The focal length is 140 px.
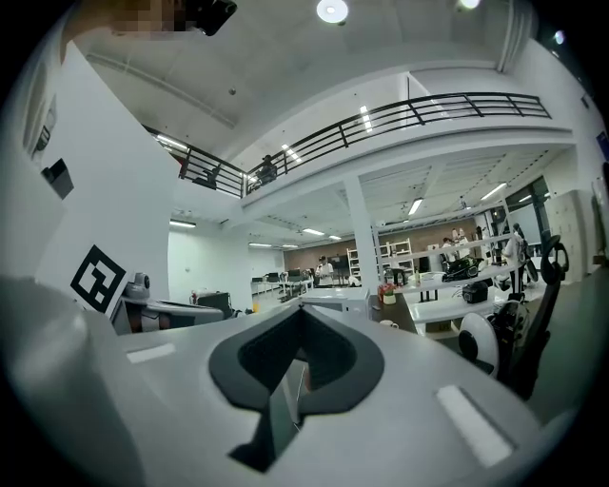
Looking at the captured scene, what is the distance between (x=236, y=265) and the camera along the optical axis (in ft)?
13.073

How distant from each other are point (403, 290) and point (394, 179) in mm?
1991

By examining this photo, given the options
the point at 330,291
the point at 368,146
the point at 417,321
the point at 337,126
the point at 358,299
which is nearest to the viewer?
the point at 358,299

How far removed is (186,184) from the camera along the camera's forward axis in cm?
204.6

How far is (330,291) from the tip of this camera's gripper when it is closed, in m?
0.924

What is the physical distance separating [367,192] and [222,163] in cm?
337.5

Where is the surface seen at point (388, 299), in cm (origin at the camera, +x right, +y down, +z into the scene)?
(74.9, 52.8, 110.9)

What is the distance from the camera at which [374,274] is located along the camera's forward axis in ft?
5.174

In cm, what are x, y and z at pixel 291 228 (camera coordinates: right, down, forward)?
(-38.6, -33.8, 450.0)

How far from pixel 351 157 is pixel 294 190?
40.55 inches

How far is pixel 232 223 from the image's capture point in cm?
351.1

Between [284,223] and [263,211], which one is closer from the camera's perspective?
[263,211]

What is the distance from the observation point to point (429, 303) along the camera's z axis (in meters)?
1.644

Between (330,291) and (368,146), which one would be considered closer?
(330,291)

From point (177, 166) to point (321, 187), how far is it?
176.0cm

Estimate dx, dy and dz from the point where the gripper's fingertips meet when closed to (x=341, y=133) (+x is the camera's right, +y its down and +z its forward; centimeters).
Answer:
(64.8, -187.8, 200.2)

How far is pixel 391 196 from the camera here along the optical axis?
9.892 ft

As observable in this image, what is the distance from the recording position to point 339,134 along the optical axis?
2.229 meters

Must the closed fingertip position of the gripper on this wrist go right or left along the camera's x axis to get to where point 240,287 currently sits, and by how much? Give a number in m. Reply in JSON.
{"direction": "left", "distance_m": 1.870}

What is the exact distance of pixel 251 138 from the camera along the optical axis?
336.1 cm

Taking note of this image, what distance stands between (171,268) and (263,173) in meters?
3.020

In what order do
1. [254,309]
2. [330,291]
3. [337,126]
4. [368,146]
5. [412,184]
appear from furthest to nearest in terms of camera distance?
[254,309] > [412,184] > [337,126] > [368,146] > [330,291]

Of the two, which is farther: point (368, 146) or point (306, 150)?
point (306, 150)

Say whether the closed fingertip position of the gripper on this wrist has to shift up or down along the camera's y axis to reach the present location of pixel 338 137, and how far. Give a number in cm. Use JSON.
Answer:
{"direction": "up", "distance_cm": 190.0}

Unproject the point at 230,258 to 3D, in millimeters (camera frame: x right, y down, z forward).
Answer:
(-2111, 544, 3871)

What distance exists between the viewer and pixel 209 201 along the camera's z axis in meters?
2.460

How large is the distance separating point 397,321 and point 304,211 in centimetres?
312.0
